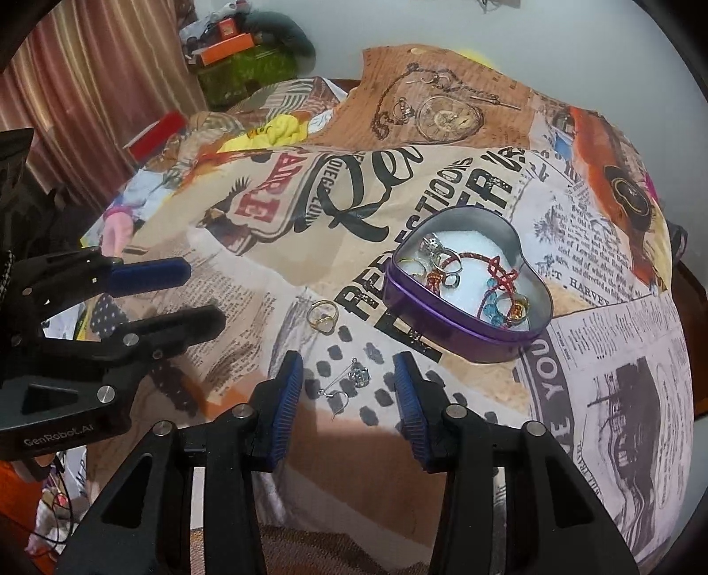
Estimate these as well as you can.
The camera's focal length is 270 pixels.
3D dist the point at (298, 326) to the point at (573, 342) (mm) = 185
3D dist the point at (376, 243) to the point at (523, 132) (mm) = 368
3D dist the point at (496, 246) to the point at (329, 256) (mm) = 121
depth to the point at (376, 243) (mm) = 203
